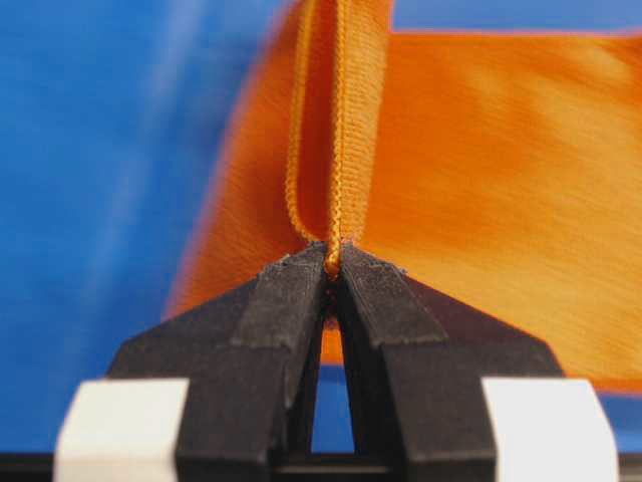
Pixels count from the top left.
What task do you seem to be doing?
I seem to be lifting or folding a piece of cloth by its edge.
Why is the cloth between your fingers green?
The cloth isn't green; it is orange.
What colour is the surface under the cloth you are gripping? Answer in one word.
Blue
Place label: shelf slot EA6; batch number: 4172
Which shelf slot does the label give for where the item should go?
Shelf slot EA6
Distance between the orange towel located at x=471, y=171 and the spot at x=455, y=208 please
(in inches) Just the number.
0.7
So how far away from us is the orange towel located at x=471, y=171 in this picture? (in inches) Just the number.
9.8
